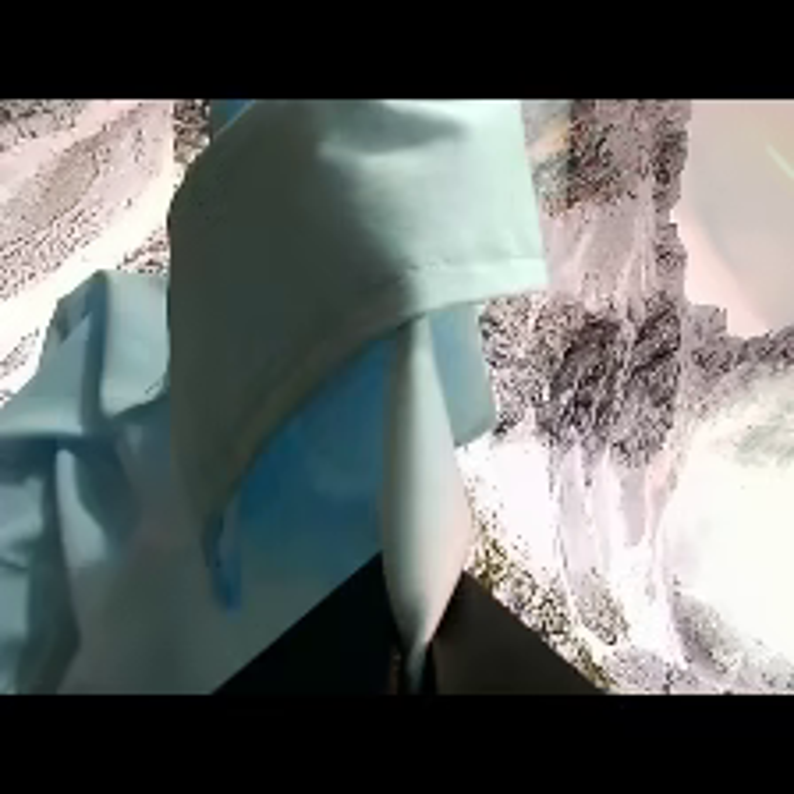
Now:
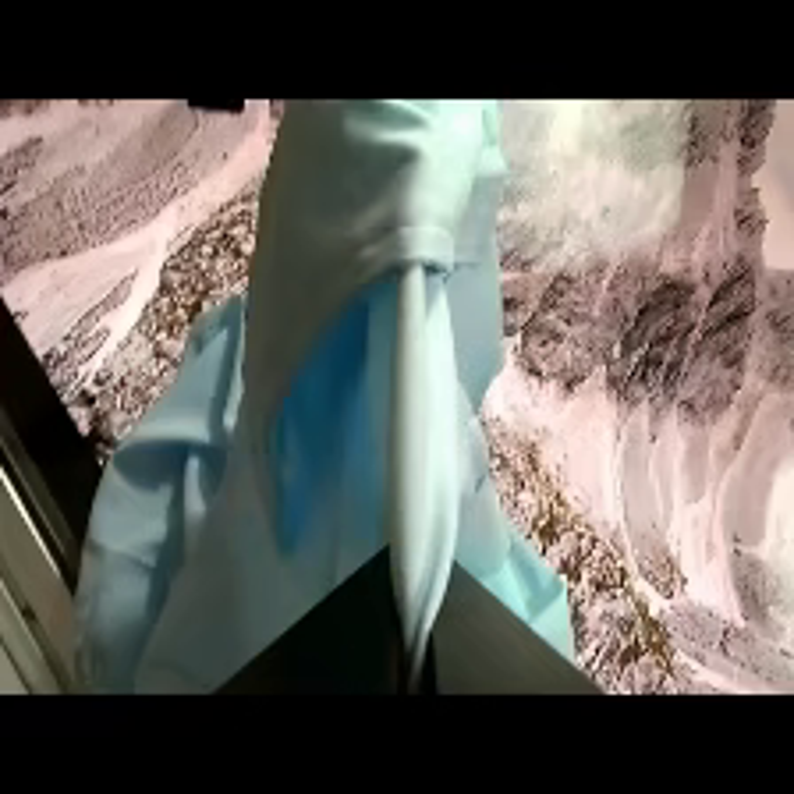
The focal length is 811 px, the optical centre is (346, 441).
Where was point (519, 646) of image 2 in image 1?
on the gripper
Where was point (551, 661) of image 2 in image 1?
on the gripper
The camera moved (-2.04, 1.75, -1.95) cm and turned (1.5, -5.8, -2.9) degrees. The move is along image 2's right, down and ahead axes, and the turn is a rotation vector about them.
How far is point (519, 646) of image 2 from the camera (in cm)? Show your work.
In image 1: it moves with the camera, so can't triangulate
Estimated depth ≈ 11.7 cm
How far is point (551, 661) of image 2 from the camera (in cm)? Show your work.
In image 1: it moves with the camera, so can't triangulate
Estimated depth ≈ 11.0 cm
